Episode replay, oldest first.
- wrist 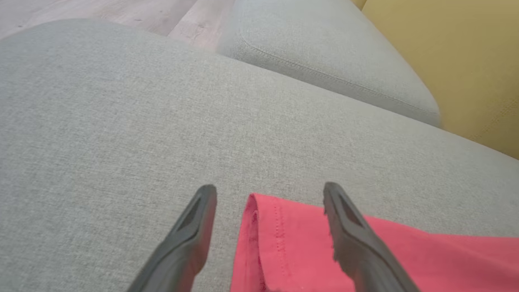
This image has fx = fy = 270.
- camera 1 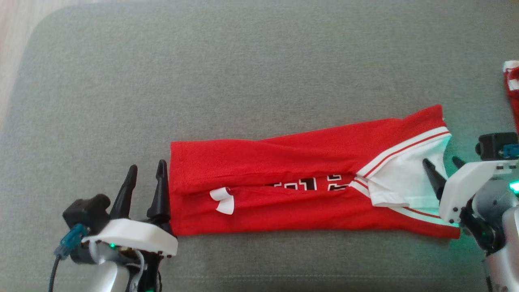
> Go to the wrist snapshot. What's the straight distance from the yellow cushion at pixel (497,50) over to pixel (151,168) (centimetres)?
80.0 centimetres.
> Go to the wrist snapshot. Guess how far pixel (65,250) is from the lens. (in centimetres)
14.5 centimetres.
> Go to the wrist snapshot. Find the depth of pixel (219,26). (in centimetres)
156.3 centimetres.
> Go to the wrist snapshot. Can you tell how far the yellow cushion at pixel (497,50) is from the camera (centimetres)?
61.8 centimetres.
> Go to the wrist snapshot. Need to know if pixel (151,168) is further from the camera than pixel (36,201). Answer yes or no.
Yes.
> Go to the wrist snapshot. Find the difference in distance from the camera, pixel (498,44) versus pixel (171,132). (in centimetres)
38.8 centimetres.
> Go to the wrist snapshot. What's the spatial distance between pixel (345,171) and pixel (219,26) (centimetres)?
150.4 centimetres.
